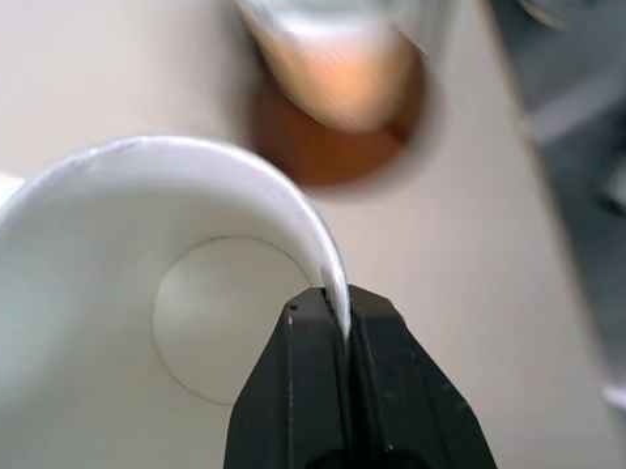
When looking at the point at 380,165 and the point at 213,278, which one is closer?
the point at 213,278

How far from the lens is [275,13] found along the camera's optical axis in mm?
190

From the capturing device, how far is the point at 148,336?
6.07 inches

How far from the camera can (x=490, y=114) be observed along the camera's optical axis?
27.0cm

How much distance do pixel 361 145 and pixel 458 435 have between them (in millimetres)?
211

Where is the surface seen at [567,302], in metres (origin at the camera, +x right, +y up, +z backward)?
(0.116, -0.031, -0.241)

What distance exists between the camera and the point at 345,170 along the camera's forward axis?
0.26 metres

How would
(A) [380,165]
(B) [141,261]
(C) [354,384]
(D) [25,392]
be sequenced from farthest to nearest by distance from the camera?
(A) [380,165] → (B) [141,261] → (D) [25,392] → (C) [354,384]

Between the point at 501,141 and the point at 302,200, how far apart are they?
0.685ft

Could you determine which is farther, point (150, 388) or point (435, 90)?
point (435, 90)

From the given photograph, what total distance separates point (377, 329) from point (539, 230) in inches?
8.03

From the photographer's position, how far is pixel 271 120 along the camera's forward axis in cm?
27.0

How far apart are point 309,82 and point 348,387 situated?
0.19 m

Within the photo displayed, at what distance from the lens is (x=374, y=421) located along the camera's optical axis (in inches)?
2.41

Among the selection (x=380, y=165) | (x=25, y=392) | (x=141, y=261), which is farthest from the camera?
(x=380, y=165)

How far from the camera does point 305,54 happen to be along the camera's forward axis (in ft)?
0.69

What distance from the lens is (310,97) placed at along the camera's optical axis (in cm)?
25.0

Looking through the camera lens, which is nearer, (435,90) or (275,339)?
(275,339)

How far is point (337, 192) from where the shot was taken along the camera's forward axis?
26.1 cm

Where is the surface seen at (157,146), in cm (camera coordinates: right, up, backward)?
(-2.5, 1.4, -8.3)

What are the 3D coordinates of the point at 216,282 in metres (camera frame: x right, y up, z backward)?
(-0.029, -0.015, -0.154)

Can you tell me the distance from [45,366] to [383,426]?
79 millimetres
